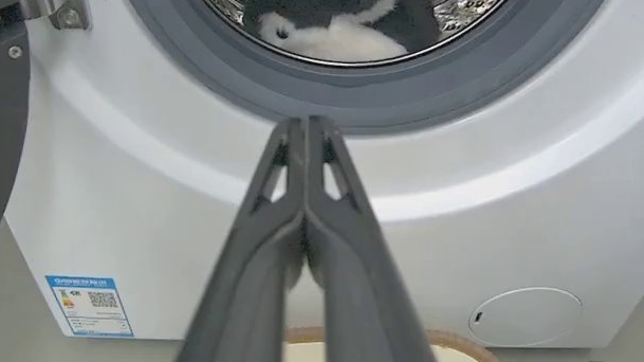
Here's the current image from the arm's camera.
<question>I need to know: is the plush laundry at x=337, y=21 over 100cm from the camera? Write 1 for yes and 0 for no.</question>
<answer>0</answer>
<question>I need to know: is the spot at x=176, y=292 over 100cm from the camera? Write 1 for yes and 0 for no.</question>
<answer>0</answer>
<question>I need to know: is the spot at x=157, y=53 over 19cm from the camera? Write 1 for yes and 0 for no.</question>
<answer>1</answer>
